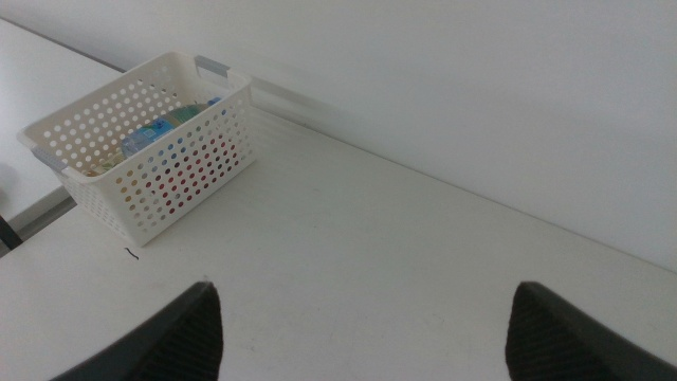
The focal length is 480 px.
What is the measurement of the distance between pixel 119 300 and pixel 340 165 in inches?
14.44

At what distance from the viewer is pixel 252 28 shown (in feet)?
2.493

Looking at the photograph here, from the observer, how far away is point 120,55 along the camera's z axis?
1.076m

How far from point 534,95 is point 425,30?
0.149 m

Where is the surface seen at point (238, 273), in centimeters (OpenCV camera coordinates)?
(-12.0, 10.3, 61.3)

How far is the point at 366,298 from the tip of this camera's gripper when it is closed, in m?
0.469

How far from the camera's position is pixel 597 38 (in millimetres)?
473

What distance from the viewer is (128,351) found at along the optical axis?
8.3 centimetres

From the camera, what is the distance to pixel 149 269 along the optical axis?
2.054ft

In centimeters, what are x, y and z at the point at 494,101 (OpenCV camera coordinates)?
(19.9, -11.2, 58.5)

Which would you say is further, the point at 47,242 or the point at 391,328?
the point at 47,242

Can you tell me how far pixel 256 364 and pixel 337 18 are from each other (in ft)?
1.477

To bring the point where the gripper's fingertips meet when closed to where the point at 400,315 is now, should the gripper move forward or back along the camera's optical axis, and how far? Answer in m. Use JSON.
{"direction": "forward", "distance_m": 0.438}

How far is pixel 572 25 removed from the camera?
479 millimetres

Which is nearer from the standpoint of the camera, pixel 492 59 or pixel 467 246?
pixel 492 59

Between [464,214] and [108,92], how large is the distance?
1.771 ft

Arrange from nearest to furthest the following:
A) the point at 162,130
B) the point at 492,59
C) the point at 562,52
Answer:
the point at 562,52
the point at 492,59
the point at 162,130

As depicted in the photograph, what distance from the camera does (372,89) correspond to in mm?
689

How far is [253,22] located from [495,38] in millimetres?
386

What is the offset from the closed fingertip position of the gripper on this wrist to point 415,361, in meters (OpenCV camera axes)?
(0.082, 0.149, 0.397)

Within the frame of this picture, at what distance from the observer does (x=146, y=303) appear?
0.587 m

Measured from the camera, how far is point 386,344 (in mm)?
532

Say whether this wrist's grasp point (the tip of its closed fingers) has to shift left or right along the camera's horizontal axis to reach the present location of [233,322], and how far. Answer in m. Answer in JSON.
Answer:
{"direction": "left", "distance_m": 0.123}

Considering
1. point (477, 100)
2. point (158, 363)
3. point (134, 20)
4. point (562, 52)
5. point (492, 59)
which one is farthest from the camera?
point (134, 20)

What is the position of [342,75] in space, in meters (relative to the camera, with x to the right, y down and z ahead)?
(0.015, -0.174, 0.708)

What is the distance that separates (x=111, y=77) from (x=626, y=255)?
96.7cm

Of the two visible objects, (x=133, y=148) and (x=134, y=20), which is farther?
(x=134, y=20)
